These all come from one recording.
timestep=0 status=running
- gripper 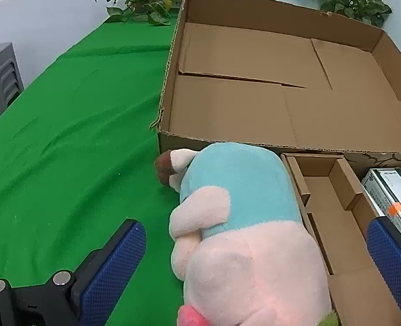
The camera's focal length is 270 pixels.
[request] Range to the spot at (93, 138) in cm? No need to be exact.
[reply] 43 centimetres.
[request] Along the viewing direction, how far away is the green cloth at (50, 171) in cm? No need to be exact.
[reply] 37 centimetres.
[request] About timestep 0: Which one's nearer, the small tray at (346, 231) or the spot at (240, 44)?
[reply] The small tray at (346, 231).
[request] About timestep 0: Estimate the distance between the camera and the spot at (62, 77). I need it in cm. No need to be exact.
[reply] 60 centimetres.
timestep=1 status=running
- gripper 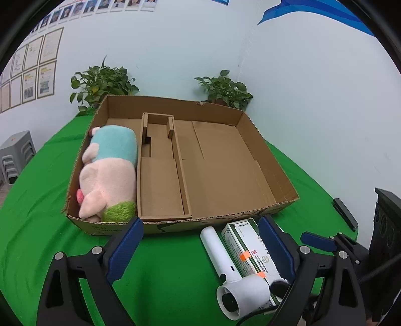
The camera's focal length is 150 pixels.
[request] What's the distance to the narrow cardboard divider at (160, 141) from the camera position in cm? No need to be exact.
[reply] 38 centimetres.
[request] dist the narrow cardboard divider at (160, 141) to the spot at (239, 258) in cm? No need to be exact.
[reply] 33 centimetres.
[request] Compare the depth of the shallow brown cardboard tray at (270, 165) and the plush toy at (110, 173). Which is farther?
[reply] The shallow brown cardboard tray.
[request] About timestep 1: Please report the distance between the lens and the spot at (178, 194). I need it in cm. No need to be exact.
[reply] 30 centimetres.
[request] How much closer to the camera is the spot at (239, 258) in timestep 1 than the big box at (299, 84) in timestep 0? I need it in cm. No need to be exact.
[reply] 22 centimetres.
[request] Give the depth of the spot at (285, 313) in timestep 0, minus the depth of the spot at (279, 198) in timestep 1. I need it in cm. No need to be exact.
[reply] -25 centimetres.
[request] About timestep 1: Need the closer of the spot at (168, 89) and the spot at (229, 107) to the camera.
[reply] The spot at (229, 107).
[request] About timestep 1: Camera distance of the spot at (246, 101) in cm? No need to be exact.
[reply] 111 centimetres.
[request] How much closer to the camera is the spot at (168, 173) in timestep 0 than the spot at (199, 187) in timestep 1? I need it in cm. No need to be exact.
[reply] 9 centimetres.
